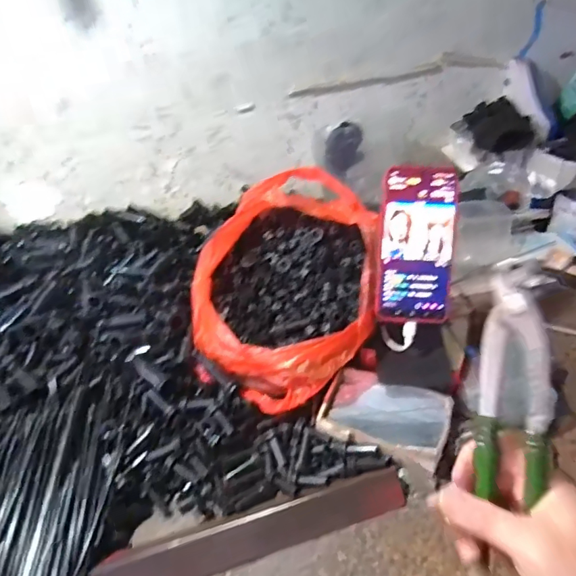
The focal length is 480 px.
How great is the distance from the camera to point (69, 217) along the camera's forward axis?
2.590ft

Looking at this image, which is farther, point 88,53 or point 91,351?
point 88,53

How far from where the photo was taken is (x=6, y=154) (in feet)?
2.321

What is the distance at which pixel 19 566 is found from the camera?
406 mm

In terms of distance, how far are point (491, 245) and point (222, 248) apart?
1.312 feet

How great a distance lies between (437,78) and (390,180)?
0.423 m

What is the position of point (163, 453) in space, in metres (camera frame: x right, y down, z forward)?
(-0.126, 0.168, 0.489)

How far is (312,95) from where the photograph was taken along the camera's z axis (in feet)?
2.588

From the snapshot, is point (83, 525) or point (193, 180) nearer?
point (83, 525)

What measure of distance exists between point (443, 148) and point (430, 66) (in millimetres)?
137

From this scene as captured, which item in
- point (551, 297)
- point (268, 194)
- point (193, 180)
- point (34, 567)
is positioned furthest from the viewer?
point (193, 180)

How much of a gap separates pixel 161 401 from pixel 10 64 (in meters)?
0.506

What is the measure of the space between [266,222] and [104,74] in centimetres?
33.0

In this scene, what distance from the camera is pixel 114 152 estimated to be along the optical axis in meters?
0.755

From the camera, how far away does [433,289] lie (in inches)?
20.25

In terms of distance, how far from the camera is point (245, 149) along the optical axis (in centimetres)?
78.4

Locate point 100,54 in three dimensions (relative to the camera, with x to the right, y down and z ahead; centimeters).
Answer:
(-26.3, -32.8, 67.7)

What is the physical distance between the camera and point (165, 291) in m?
0.640

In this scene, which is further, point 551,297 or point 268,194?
point 551,297

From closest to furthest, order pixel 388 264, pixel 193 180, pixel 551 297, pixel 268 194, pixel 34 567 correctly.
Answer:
pixel 34 567 → pixel 388 264 → pixel 268 194 → pixel 551 297 → pixel 193 180

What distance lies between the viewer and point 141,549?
440 mm

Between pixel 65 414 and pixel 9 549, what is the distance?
136 millimetres

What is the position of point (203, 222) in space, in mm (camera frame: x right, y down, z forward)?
(-146, -113, 829)
